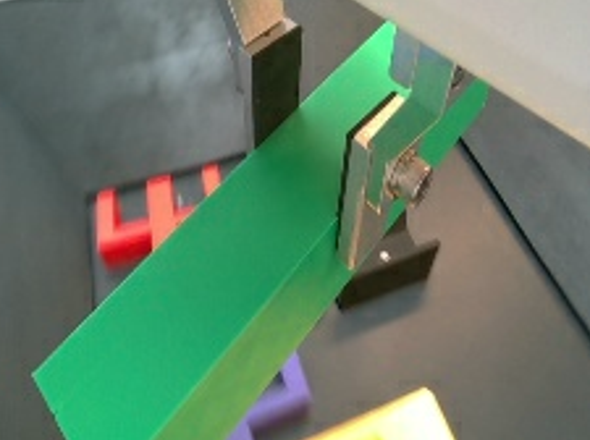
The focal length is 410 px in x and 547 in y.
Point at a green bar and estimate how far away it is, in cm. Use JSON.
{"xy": [142, 394], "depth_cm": 11.8}
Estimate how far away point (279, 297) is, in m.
0.13
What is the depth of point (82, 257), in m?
0.50
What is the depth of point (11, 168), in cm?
47.1
